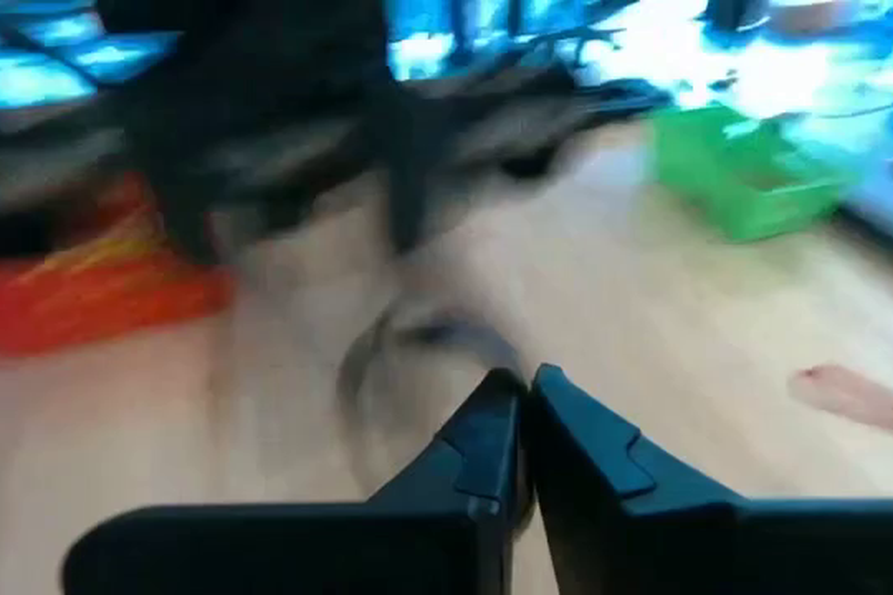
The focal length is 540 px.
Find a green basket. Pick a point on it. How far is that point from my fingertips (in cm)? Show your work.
Where the fingertips would meet: at (529, 390), depth ≈ 10.9 cm
Green basket: at (705, 164), depth ≈ 42.9 cm
Forward = object depth - fingertip depth = 42.9 - 10.9 = 32.0 cm
Right of the fingertips ≈ 17.2 cm
Down from the fingertips ≈ -12.6 cm
Straight-line distance = √(forward² + right² + down²) = √(32.0² + 17.2² + (-12.6)²) = 38.5 cm
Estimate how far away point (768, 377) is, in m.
0.326
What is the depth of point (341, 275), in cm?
37.4
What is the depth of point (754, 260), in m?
0.418
